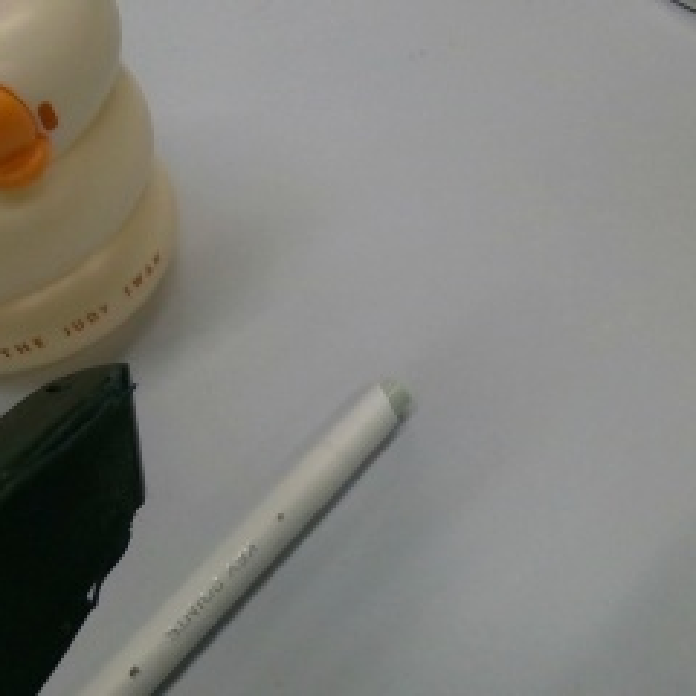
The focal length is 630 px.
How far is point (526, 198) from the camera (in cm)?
24.0
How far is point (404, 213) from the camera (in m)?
0.235
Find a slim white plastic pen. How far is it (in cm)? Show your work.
Position in the image: (259, 535)
Edge pixels: (234, 532), (268, 564)
Span in the image = sqrt((268 - 234)^2 + (564 - 532)^2) = 47 px
Actual span ≈ 1.2 cm
Distance from the camera = focal length * actual span / span in the image = 630 * 1.2 / 47 = 16.1 cm
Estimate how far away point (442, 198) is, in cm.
23.9
